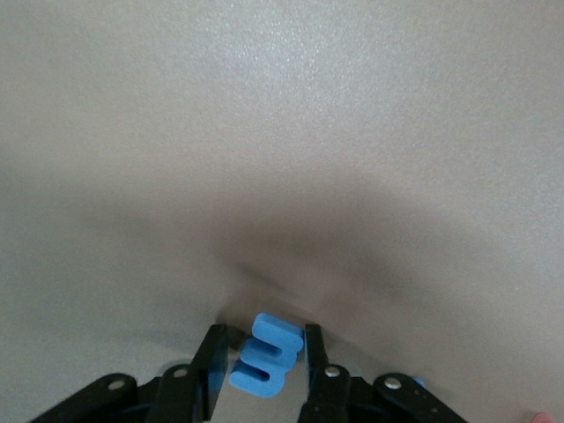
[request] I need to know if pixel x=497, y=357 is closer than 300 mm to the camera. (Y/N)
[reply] Y
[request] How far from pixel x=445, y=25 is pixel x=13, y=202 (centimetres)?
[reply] approximately 18.8 cm
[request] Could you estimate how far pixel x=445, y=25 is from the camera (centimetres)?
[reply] approximately 12.4 cm
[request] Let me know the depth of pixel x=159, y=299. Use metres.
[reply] approximately 0.153 m
